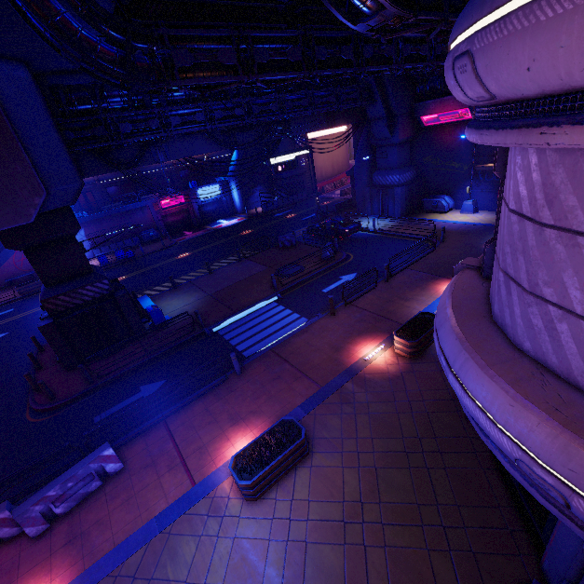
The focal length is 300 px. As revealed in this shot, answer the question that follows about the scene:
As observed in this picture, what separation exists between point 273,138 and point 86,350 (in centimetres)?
1840

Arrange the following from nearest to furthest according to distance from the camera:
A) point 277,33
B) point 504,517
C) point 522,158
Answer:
point 522,158
point 504,517
point 277,33

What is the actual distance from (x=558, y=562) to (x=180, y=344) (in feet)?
48.5

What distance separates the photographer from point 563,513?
399 cm

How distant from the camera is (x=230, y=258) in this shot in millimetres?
26550

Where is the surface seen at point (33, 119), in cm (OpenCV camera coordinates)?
(-1022, -680, 1177)

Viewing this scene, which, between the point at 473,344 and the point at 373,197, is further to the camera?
the point at 373,197

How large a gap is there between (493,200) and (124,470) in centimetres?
2908

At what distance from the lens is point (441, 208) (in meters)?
25.8

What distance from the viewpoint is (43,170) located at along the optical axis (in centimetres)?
1197

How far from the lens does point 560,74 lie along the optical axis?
2491 millimetres

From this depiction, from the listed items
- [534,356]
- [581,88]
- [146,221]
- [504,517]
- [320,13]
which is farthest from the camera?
[146,221]

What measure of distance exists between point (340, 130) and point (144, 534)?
56.6 meters

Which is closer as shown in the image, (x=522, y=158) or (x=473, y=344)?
(x=522, y=158)

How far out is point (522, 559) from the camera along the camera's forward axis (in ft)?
19.7

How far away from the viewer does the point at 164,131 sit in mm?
15433

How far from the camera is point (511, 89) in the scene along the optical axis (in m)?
3.03

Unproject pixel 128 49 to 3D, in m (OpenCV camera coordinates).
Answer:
(-3.94, -5.82, 7.16)

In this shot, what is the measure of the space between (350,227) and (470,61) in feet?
68.4

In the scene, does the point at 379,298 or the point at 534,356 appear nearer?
the point at 534,356

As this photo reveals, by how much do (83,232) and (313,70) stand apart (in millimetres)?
33875

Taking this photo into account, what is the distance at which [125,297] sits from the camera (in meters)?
15.7

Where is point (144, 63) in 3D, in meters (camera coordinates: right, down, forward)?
(-3.77, -5.84, 7.62)
